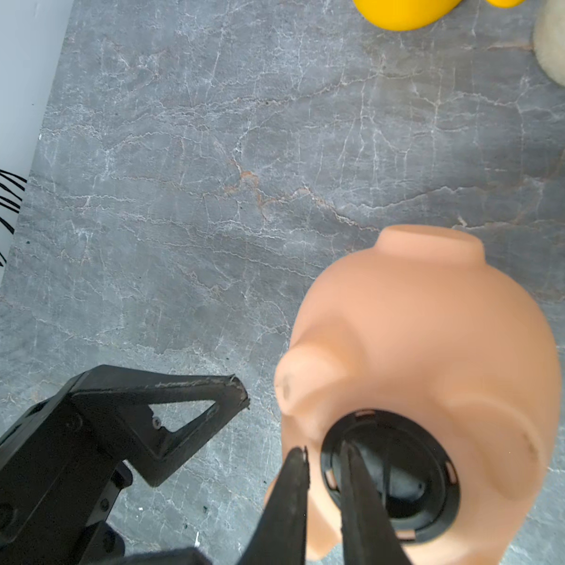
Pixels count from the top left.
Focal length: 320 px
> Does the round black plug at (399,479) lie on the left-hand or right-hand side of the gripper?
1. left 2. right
2
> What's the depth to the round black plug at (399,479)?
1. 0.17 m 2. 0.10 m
2
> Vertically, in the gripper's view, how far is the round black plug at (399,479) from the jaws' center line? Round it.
Down by 0.01 m
